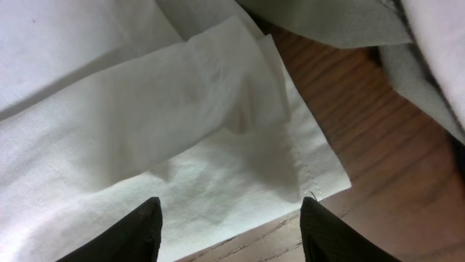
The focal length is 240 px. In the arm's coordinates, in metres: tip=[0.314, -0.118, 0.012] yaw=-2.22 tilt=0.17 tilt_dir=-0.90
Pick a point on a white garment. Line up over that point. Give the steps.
White garment: at (96, 128)
Going straight down, the gripper lands at: (228, 186)
Error right in the image ≈ -0.062 m
Error up in the image ≈ 0.030 m
Image right, in the arm's axes = (cos(yaw), sin(yaw)) = (cos(-2.22), sin(-2.22)) = (-0.605, -0.797)
Image up, in the arm's axes = (-sin(yaw), cos(yaw)) = (0.797, -0.605)
Move = error right * image right + error up * image up = -0.062 * (-0.605, -0.797) + 0.030 * (0.797, -0.605) = (0.061, 0.031) m
Target = tip + move = (0.314, -0.118) + (0.061, 0.031) = (0.375, -0.087) m
Length of the move = sqrt(0.061^2 + 0.031^2) = 0.068 m
Lined up to begin with (within 0.02 m)? 0.068 >= 0.02, so no
